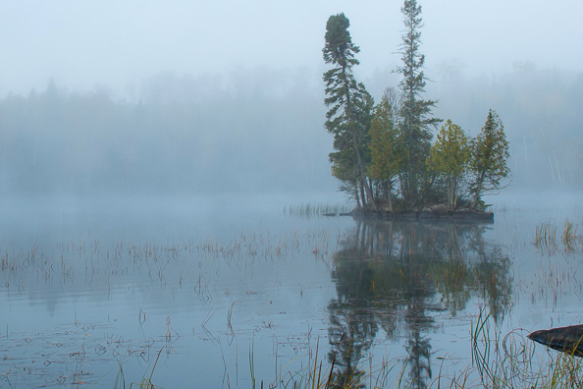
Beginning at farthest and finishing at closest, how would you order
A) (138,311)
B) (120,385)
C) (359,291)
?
(359,291) → (138,311) → (120,385)

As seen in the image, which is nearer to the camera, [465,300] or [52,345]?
[52,345]

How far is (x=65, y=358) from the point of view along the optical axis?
11.5 metres

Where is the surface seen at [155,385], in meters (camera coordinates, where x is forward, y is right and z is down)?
(10.19, -2.04, 2.80)

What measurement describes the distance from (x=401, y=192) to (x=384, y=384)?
172 ft

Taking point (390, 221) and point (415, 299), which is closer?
point (415, 299)

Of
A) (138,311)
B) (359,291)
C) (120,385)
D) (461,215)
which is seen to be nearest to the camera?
(120,385)

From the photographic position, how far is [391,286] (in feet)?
66.1

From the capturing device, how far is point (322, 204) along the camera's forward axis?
78930 mm

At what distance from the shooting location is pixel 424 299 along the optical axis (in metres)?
18.0

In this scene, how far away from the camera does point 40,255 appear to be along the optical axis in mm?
25727

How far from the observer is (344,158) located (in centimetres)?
6084

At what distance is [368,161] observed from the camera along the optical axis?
204ft

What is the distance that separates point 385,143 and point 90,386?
162 feet

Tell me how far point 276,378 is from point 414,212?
4882 centimetres

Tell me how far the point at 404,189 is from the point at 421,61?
11.1 metres

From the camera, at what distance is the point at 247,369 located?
36.3 feet

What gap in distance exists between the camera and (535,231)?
3908cm

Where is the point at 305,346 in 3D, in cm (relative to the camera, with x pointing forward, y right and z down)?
(1263, 18, 266)

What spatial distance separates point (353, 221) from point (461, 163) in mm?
8857

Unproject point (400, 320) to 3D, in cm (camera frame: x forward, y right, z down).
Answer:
(1503, 217, 257)

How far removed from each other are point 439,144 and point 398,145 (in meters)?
6.78

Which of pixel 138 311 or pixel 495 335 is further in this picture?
pixel 138 311
